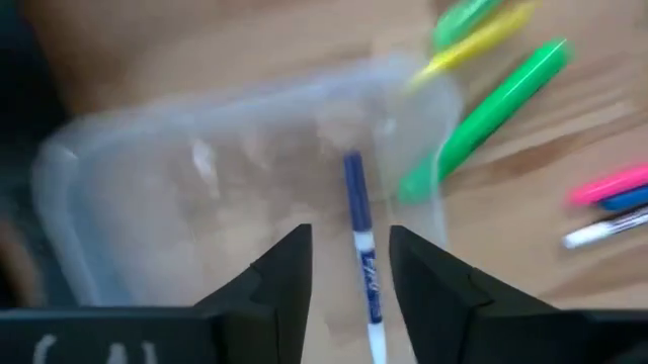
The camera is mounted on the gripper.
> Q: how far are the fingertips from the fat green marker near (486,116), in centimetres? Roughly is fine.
13 cm
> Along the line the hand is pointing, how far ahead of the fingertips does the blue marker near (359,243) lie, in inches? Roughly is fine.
4 in
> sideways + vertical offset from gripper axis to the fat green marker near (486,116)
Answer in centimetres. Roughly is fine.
right by 8 cm / up by 3 cm
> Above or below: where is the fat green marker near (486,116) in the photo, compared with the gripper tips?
above
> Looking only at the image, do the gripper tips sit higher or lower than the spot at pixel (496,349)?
higher
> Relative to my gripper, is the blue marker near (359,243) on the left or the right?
right
